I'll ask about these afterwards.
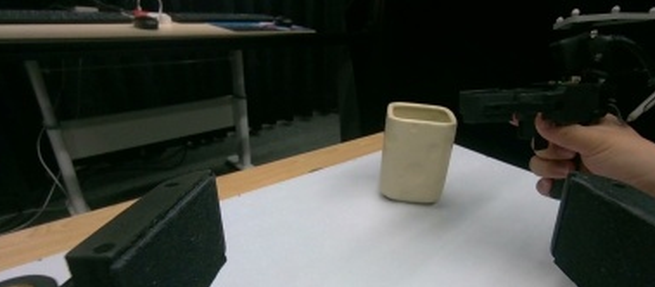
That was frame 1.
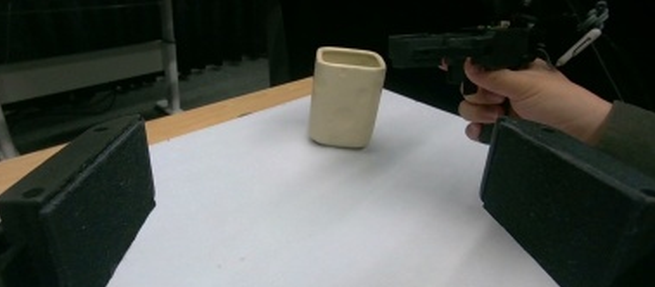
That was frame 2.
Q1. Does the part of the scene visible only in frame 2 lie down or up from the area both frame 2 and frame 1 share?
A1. down

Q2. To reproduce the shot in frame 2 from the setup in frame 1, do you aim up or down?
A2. down

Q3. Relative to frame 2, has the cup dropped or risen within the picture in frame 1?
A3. dropped

